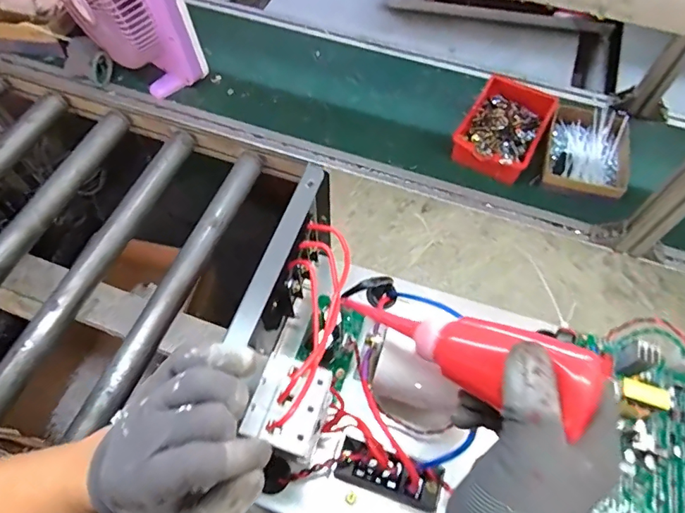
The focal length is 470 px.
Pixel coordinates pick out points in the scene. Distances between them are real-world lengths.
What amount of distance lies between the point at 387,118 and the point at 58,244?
848 mm

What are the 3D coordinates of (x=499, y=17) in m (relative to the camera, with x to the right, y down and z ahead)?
(0.355, -0.540, 1.057)

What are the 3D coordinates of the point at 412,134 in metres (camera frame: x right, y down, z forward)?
(0.135, -0.235, 0.899)

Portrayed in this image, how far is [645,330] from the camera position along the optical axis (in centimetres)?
40.3

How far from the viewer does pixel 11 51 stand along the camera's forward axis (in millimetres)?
989

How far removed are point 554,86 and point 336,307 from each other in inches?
35.13

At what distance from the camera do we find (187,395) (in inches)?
9.66

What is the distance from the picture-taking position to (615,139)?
0.850 metres

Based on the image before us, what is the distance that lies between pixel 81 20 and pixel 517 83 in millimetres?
830

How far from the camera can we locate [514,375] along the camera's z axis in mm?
233

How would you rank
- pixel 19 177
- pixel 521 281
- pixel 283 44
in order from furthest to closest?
pixel 19 177 > pixel 283 44 > pixel 521 281

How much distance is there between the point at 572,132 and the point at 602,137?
0.052 metres

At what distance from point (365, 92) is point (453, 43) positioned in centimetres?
27.1

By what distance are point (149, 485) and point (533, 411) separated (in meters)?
0.190

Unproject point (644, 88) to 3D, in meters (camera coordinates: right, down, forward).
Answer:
(0.575, -0.320, 0.889)

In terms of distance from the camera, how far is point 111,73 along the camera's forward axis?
946mm

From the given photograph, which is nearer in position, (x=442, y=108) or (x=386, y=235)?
(x=386, y=235)

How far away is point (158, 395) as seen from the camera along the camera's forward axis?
252 millimetres

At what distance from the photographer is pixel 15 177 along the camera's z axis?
1.260 meters

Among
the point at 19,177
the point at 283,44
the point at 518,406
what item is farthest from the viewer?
the point at 19,177

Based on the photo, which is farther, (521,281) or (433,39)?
(433,39)

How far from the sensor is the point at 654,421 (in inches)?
14.95
